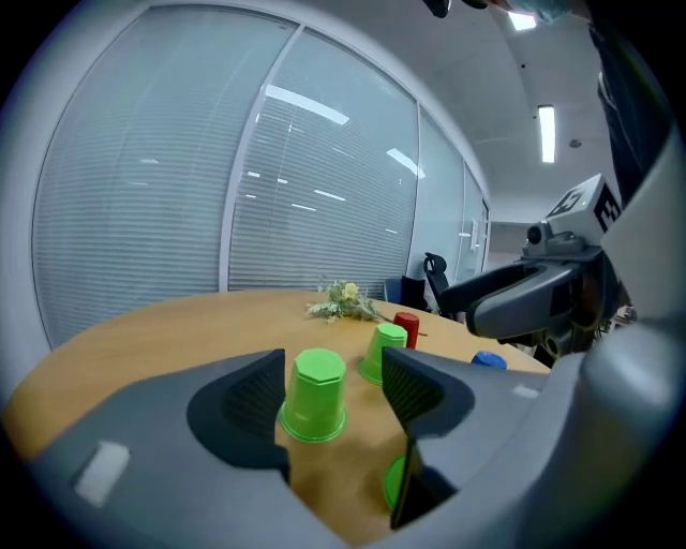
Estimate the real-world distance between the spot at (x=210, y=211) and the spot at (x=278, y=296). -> Just about 39.7 centimetres.
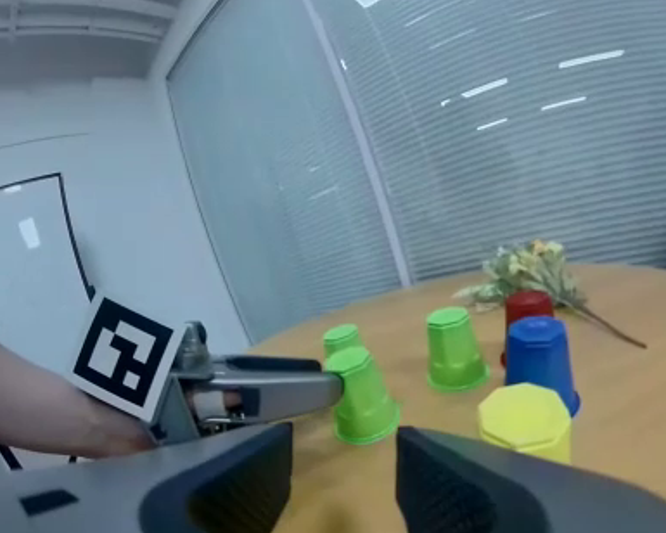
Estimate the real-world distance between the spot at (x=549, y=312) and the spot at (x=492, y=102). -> Just about 65.5 centimetres.
